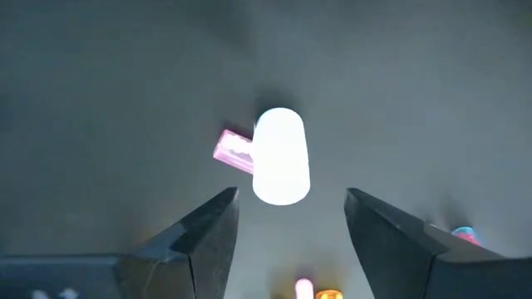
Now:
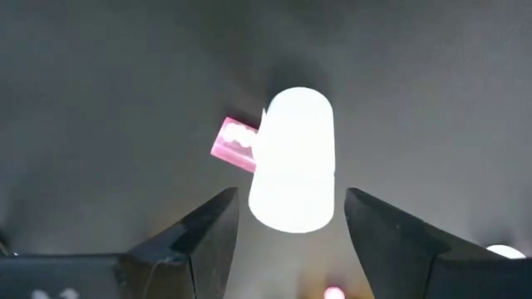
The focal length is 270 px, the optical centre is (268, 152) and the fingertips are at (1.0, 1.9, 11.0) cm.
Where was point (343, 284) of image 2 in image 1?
[312, 275]
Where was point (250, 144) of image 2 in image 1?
[248, 152]
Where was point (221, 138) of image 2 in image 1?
[221, 145]
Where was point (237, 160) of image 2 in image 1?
[238, 164]
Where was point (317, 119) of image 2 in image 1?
[293, 133]
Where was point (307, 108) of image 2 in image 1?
[286, 125]
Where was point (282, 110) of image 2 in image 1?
[268, 125]
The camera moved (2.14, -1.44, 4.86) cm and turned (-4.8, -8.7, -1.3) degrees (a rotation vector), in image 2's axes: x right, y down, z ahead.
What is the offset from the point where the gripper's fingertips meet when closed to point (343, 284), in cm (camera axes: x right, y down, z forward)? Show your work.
In image 1: (312, 275)
Lens distortion: small
With the camera's turn undone = (312, 275) rotated by (4.8, 8.7, 1.3) degrees = (351, 254)
Disparity in y = 254 - 284 = -30 px
Pixels from centre = 254 - 152 = 102 px
Depth = (focal length * move down - pixels from centre * move ahead) / disparity = (270 * (-1.44) - 102 * 4.86) / (-30) = (-388.8 - 495.72) / (-30) = -884.52 / (-30) = 29.5 cm
Right of the camera: about 8.3 cm
Down from the camera: about 14.6 cm
Offset = (right, down, depth) - fingertips = (8.3, 14.6, 29.5) - (1.0, 1.9, 11.0) = (7.3, 12.7, 18.5) cm
Would closing now pinch that exact spot? no
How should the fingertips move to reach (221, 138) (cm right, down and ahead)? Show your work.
In image 1: (221, 145)
Lens distortion: small
With the camera's turn undone = (221, 145) rotated by (4.8, 8.7, 1.3) degrees = (263, 122)
Disparity in x = 263 - 221 = 42 px
Pixels from centre = 263 - 268 = -5 px
Depth = (focal length * move right - pixels from centre * move ahead) / disparity = (270 * 2.14 - (-5) * 4.86) / 42 = (577.8 - (-24.3)) / 42 = 602.1 / 42 = 14.3 cm
Right of the camera = (x - centre x) * depth / focal length = (221 - 268) * 14.3 / 270 = -2.5 cm
Down from the camera = (y - centre y) * depth / focal length = (138 - 152) * 14.3 / 270 = -0.7 cm
Offset = (right, down, depth) - fingertips = (-2.5, -0.7, 14.3) - (1.0, 1.9, 11.0) = (-3.5, -2.6, 3.3) cm
Would closing now pinch that exact spot? no
